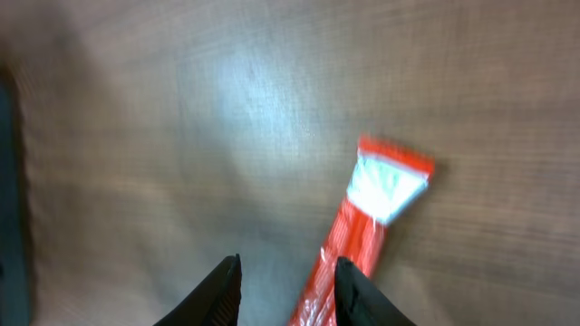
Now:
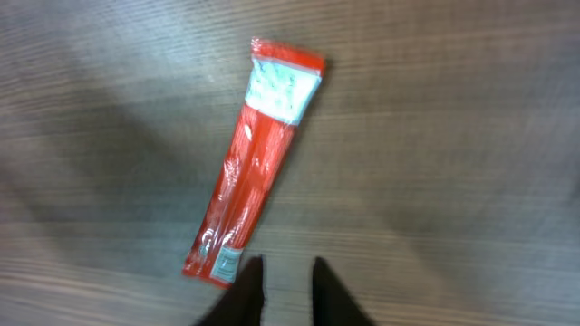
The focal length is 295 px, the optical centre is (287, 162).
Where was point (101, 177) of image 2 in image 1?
hidden
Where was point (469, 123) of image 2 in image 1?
out of view
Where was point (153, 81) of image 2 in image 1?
[309, 204]
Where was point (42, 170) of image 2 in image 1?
[176, 255]
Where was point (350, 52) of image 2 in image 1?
[565, 229]
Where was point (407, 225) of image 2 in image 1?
out of view
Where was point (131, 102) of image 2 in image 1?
[281, 219]
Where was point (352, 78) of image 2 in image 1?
[565, 257]
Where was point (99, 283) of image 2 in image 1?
out of view
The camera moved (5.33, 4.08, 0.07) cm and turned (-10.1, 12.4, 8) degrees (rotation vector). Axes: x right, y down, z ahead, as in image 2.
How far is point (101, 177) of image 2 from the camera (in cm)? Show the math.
Same point in image 1: hidden, so can't triangulate
Estimated depth ≈ 19.5 cm
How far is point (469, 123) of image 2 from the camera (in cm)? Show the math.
Same point in image 1: out of view, so can't triangulate
Estimated depth ≈ 13.0 cm
